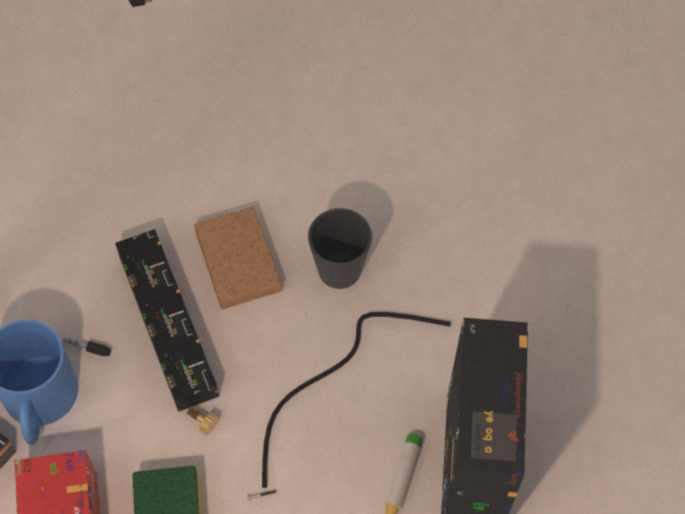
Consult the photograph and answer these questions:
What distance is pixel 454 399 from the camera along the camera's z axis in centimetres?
134.0

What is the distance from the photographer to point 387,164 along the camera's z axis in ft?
5.320

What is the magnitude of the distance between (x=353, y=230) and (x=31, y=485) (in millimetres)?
442

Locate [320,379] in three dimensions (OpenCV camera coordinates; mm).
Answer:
(-25, 133, 1493)

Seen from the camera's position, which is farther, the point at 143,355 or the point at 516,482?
the point at 143,355

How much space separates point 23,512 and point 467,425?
45.0cm

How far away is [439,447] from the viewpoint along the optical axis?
146.2 centimetres

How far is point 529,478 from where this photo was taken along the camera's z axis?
4.747ft

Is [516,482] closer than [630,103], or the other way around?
[516,482]

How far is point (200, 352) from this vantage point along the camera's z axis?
1.470 metres

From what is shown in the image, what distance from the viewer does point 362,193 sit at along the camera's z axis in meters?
1.603

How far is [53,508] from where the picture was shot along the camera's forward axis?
4.435 feet

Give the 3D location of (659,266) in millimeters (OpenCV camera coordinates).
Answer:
(362, 11, 1562)

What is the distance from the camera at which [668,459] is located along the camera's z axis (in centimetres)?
145.8

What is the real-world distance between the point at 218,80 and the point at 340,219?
28.0 centimetres

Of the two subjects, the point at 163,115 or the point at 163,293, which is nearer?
the point at 163,293

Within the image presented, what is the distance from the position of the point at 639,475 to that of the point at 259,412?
410 millimetres

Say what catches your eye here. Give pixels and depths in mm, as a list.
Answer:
- cup [340, 245]: 1555 mm
- bolt [204, 420]: 1449 mm
